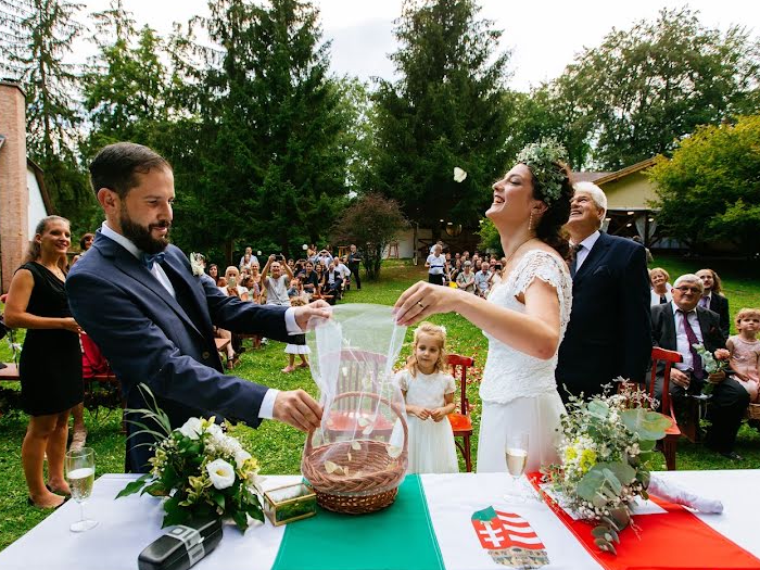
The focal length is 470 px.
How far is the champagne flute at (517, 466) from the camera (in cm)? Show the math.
Edge pixels: (517, 432), (522, 500)
True span ≈ 28.2 cm
Span in pixels = sqrt((522 - 517)^2 + (500 - 432)^2) = 68 px
Depth = focal length * true span / span in pixels = 470 * 28.2 / 68 = 194.9 cm
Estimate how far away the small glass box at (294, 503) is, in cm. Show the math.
Edge pixels: (266, 510), (316, 496)
True span ≈ 20.7 cm
Span in pixels = sqrt((316 - 266)^2 + (510 - 496)^2) = 52 px
Depth = focal length * true span / span in pixels = 470 * 20.7 / 52 = 187.1 cm
